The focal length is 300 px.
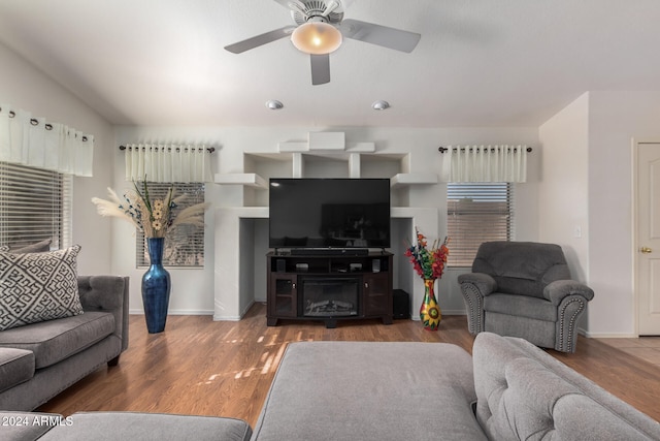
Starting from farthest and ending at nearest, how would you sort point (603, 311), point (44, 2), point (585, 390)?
point (603, 311) → point (44, 2) → point (585, 390)

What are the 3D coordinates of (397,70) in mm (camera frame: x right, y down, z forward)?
(582, -1288, 2619)

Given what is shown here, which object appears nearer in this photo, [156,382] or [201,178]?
[156,382]

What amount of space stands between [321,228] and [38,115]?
2.79m

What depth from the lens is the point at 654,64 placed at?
8.20 ft

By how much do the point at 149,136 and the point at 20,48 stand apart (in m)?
1.48

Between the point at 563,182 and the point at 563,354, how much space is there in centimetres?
183

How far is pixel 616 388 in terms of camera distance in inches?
81.4

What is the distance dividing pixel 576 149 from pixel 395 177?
1.85 meters

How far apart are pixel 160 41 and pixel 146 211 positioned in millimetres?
1622

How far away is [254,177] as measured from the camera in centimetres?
354

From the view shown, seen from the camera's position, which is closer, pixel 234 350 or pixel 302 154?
pixel 234 350

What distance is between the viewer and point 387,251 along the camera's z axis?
3779 millimetres

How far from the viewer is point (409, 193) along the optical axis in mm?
3867

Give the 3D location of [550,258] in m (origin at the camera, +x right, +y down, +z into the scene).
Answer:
(2.18, 0.38, 3.01)

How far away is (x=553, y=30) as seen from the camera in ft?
6.90

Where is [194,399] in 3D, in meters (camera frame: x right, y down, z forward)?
(-0.85, 1.12, 1.92)

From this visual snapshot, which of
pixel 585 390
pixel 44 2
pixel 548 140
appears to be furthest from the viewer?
pixel 548 140

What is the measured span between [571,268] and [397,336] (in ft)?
6.47

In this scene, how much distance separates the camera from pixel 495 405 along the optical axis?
82cm

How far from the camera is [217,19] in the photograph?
202cm

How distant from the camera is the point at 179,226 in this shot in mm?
3814

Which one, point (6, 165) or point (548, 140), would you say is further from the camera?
point (548, 140)
